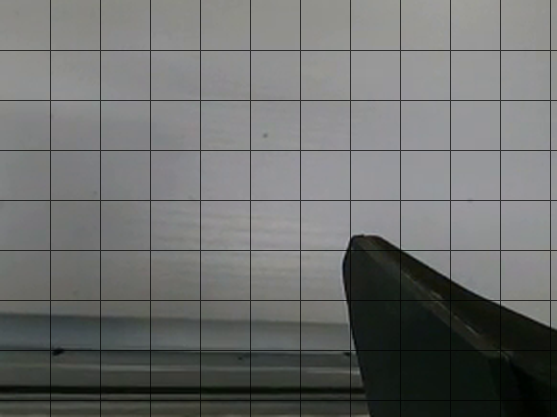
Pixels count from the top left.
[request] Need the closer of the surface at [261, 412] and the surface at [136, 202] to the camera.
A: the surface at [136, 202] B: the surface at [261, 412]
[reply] A
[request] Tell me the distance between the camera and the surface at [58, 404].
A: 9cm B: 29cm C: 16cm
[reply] B
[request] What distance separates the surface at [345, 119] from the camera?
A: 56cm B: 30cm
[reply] B
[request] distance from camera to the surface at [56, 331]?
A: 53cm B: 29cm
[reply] B
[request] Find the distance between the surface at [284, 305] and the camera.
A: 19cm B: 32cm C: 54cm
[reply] B
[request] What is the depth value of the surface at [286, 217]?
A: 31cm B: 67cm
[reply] A
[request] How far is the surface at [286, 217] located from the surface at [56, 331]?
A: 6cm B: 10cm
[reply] B
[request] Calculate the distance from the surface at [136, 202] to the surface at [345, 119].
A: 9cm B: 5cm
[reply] A
